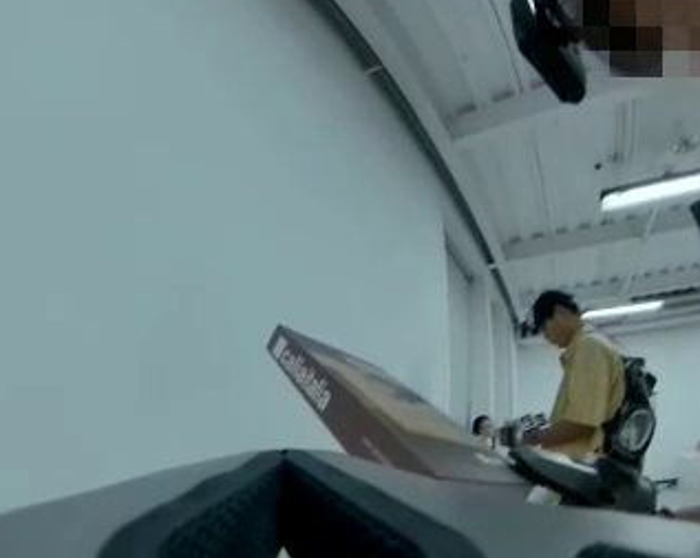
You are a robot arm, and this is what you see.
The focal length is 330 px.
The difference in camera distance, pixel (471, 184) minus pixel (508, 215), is -2ft.
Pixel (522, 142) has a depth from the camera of 7ft.
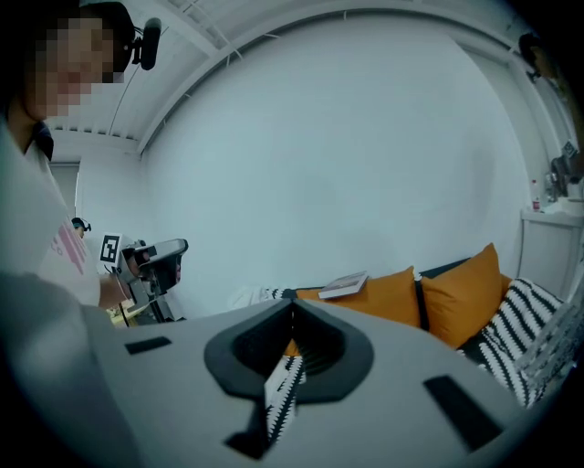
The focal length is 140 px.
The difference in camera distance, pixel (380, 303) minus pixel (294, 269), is -1ft.
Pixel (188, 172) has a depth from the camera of 3ft.
